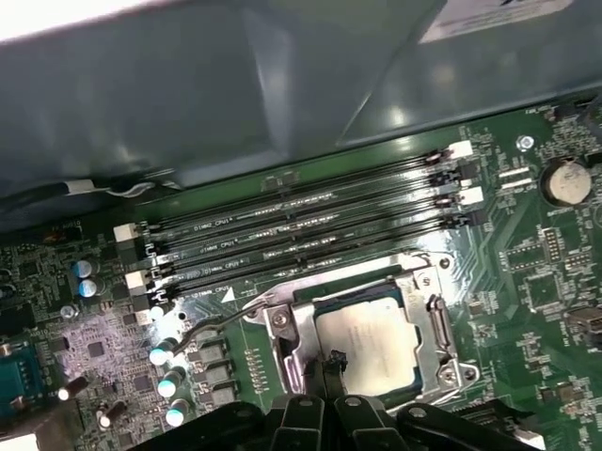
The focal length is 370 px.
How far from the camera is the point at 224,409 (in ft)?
0.35

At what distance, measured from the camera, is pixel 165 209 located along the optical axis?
0.568 ft

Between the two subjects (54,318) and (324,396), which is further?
(54,318)

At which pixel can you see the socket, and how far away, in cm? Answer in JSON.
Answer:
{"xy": [283, 352], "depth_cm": 17.6}

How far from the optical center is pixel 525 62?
0.352 feet

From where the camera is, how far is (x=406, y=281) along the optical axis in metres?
0.17

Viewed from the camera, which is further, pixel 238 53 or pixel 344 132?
pixel 344 132

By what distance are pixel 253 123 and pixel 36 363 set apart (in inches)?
6.25

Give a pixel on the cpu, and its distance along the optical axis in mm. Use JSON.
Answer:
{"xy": [372, 343], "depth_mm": 171}

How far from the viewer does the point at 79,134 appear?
8.6cm

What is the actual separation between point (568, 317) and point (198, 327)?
18.0 cm

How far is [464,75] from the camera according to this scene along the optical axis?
0.10 metres

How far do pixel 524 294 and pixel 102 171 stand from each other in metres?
0.19

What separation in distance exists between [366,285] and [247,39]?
127 mm

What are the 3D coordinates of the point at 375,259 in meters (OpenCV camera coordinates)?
(0.036, 0.014, 0.176)

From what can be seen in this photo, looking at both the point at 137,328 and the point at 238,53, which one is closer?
the point at 238,53

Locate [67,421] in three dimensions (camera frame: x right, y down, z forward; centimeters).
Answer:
(-10.6, 8.7, 16.7)

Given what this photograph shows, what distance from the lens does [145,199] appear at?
17.2cm

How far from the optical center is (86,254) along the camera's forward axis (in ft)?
0.57
